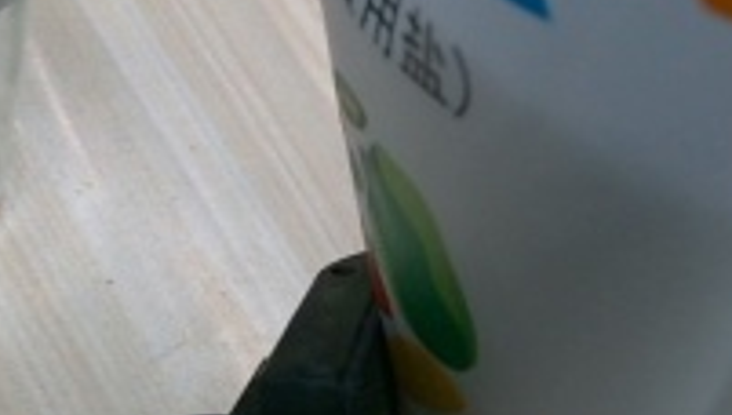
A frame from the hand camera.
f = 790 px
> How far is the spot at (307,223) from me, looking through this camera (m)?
About 0.229 m from the camera.
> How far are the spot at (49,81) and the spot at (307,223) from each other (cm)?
Around 7.5 cm.
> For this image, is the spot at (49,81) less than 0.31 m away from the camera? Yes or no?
yes
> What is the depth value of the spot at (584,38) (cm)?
Somewhere near 4.4 cm.
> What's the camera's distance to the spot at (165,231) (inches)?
About 8.3 in from the camera.
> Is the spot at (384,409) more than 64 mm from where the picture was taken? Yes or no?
yes
